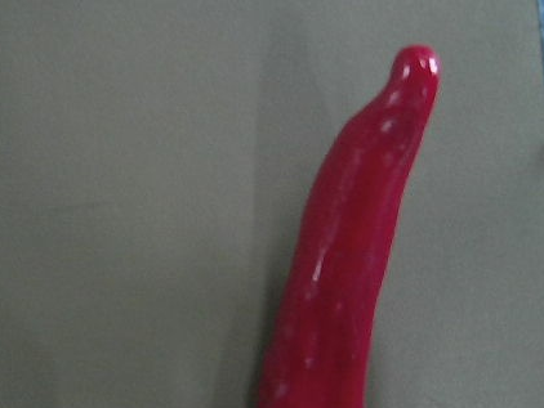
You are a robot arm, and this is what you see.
[request] How far away from the viewer does point (103,81) sit? No need to be exact. Don't use digits.
[reply] Seventeen centimetres
[request] How far away from the viewer does point (161,353) sit? No need to be exact. Don't use digits.
[reply] Seventeen centimetres
[request] How far away from the viewer does point (378,180) sit? No need to be exact. Don't use digits.
[reply] Sixteen centimetres
[request] How far away from the viewer does point (199,149) sit? No need to be exact. Don't use digits.
[reply] Seventeen centimetres
